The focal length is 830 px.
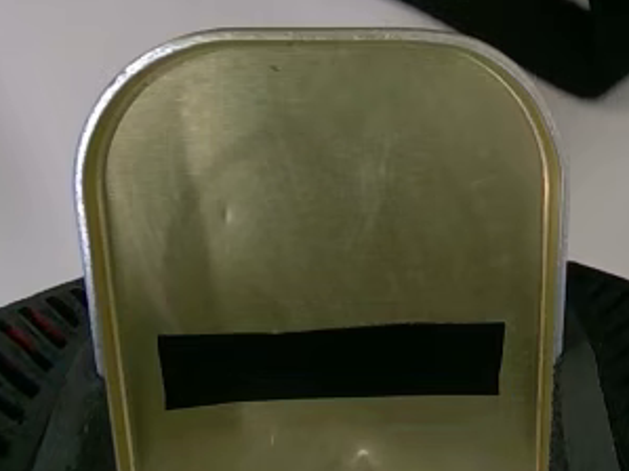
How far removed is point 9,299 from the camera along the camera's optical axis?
27.1cm

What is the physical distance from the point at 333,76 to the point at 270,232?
19mm

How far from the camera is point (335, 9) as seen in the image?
0.252m

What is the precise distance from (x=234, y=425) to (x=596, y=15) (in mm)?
182

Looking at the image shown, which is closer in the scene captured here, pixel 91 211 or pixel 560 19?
pixel 91 211

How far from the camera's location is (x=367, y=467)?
0.331ft

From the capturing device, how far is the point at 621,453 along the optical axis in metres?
0.077

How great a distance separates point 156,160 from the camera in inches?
3.74

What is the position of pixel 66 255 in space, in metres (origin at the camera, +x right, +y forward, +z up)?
(-0.077, 0.269, -0.006)

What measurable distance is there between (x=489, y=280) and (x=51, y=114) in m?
0.203

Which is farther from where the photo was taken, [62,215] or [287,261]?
[62,215]

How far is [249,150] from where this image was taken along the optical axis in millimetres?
94

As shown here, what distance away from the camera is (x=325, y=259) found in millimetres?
97

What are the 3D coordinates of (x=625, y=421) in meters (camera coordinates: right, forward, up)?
(0.032, 0.081, -0.019)

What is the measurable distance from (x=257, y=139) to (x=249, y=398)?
3.1 cm

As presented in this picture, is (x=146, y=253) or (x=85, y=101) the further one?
(x=85, y=101)

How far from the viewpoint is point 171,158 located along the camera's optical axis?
9.5 centimetres

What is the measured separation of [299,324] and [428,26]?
0.171 meters

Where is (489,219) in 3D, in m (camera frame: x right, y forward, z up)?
(0.020, 0.094, 0.002)

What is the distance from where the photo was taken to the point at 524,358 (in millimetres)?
97

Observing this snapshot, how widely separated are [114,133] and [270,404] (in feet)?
0.119
